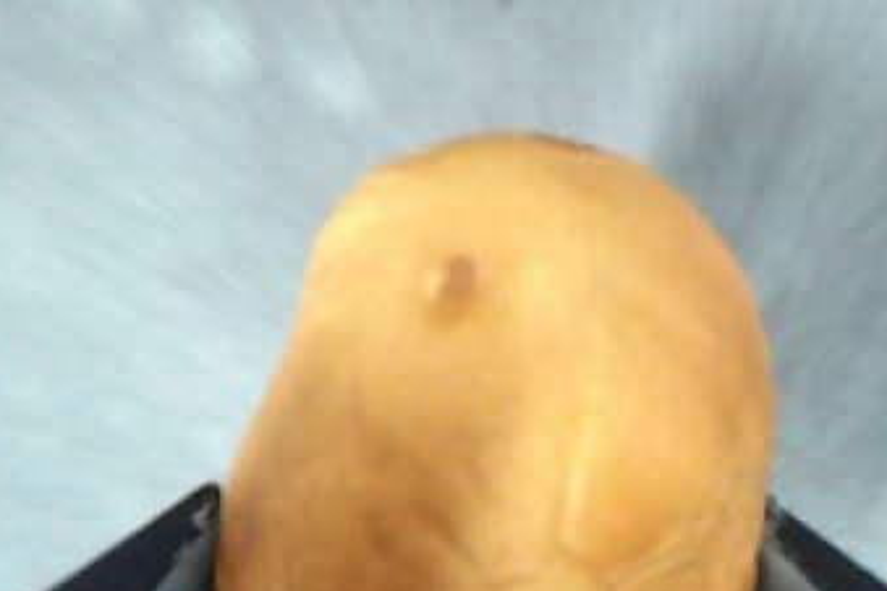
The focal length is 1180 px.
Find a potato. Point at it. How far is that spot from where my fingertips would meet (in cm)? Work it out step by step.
Where the fingertips would meet: at (501, 569), depth ≈ 12.3 cm
Potato: at (490, 524), depth ≈ 9.2 cm
Forward = object depth − fingertip depth = 9.2 − 12.3 = -3.1 cm
Right of the fingertips ≈ -0.1 cm
Down from the fingertips ≈ -1.1 cm
Total distance = √(forward² + right² + down²) = √((-3.1)² + (-0.1)² + (-1.1)²) = 3.3 cm
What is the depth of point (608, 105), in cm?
20.7
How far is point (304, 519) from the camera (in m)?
0.097
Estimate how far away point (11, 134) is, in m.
0.226
